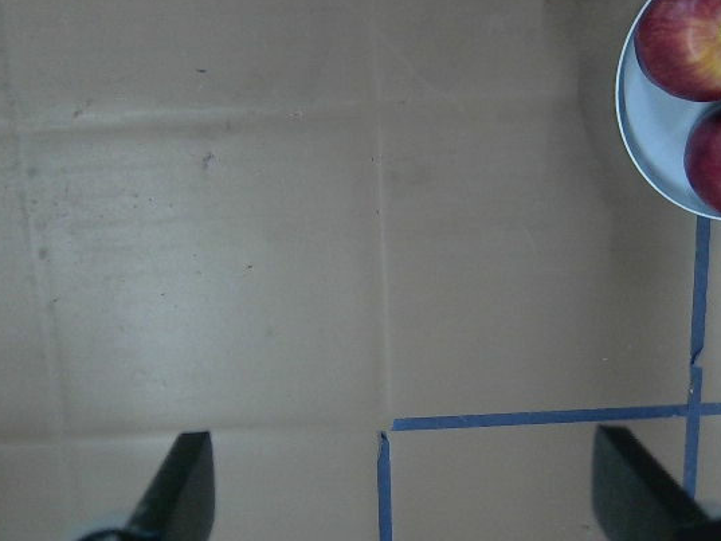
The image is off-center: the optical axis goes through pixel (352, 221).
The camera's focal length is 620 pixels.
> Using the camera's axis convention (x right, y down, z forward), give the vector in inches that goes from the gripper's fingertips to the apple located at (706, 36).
7.5, -6.4, 7.8
